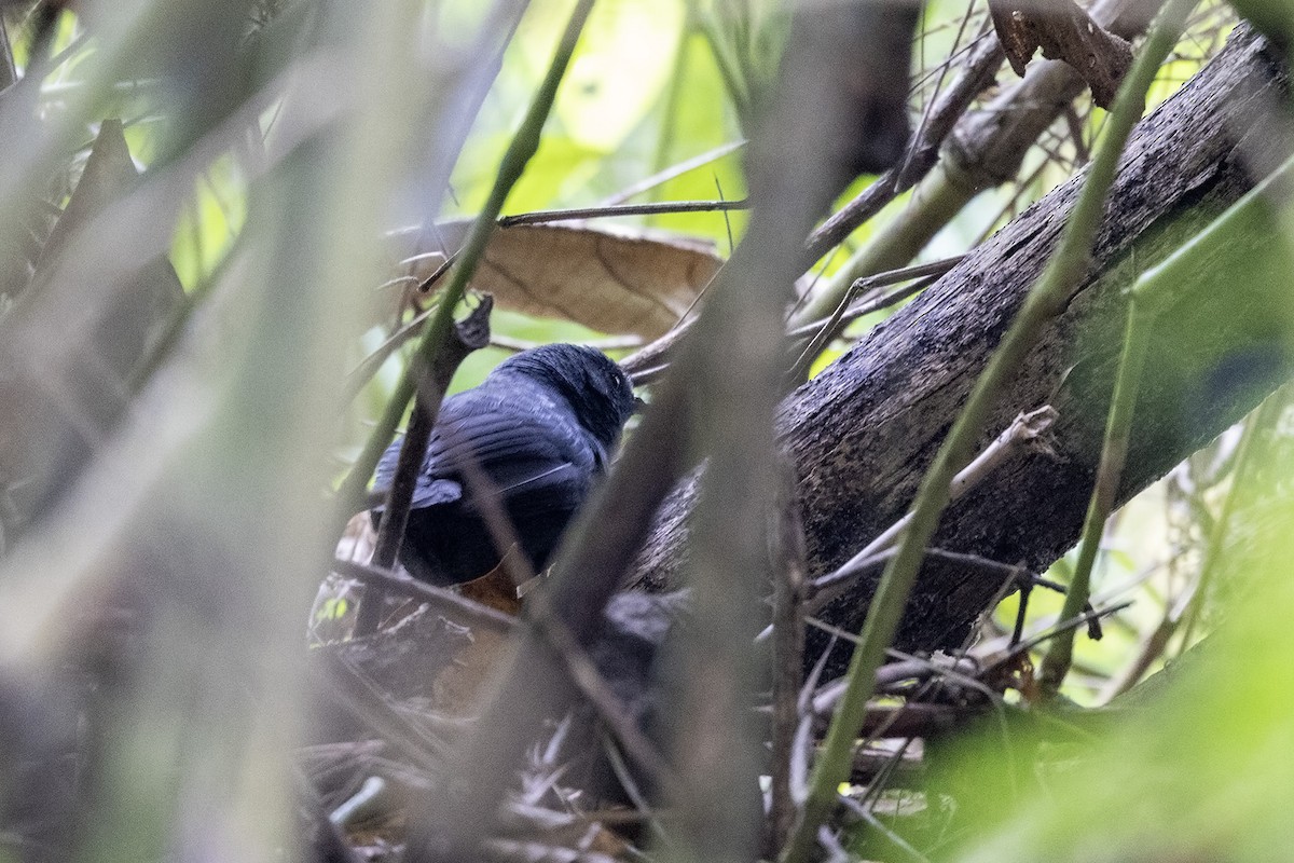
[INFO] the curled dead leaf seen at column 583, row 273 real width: 3.8 centimetres
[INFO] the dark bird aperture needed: 6.2 centimetres
